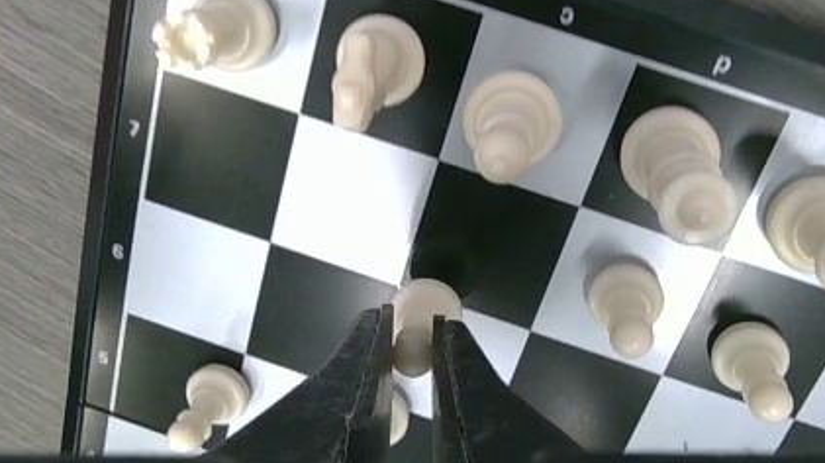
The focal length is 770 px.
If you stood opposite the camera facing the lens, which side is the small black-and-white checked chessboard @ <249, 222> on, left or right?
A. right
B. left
A.
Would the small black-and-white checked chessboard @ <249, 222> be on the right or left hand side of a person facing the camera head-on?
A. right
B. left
A.
